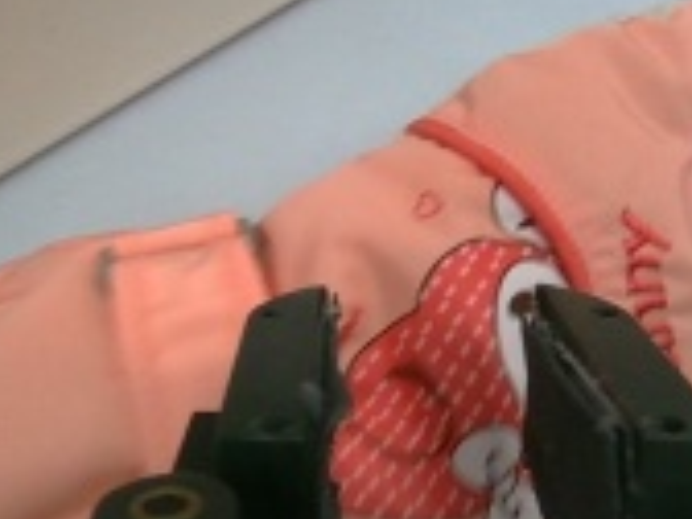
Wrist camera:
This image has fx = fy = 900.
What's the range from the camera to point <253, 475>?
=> 7.5 cm
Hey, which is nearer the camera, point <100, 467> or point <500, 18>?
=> Point <100, 467>
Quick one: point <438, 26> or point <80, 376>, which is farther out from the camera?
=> Point <438, 26>
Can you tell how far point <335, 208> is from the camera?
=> 15.1 cm
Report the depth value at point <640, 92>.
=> 16.3 cm
